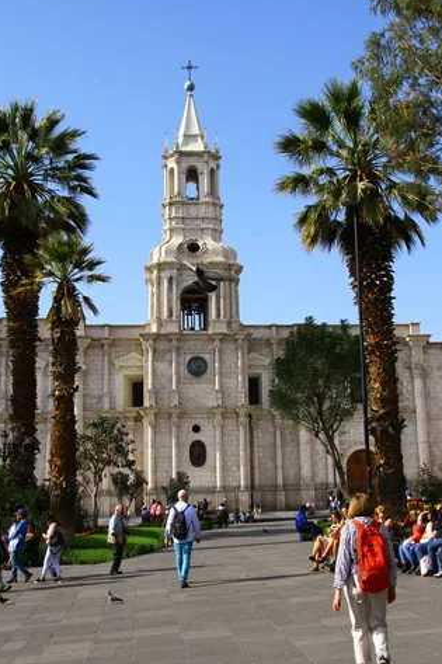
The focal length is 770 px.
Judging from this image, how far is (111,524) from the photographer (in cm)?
1591

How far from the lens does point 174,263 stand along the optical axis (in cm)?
4513

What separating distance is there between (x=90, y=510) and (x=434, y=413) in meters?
21.0

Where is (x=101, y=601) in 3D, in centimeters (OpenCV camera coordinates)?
(-194, 438, 1265)

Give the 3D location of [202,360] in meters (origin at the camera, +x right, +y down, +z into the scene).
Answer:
(-1.07, 1.64, 45.26)

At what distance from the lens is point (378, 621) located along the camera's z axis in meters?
6.50

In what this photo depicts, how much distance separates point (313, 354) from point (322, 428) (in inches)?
141

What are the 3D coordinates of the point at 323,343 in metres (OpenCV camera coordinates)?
(4.37, 0.48, 32.79)

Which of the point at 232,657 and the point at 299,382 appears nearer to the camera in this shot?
the point at 232,657

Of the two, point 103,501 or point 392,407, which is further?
point 103,501

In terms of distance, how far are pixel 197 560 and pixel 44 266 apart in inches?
393

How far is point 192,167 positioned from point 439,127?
33861mm

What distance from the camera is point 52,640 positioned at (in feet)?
31.0

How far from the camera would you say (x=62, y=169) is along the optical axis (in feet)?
77.9

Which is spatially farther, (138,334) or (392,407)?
(138,334)

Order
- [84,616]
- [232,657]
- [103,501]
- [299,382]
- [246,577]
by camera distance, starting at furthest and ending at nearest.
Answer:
[103,501]
[299,382]
[246,577]
[84,616]
[232,657]

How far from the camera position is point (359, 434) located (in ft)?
150

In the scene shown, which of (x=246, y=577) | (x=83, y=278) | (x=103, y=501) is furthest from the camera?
(x=103, y=501)

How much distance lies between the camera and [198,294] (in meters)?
46.4

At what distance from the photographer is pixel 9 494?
21034 millimetres

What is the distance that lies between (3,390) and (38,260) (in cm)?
2402

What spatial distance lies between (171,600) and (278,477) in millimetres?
32643

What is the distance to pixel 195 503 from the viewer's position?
1680 inches
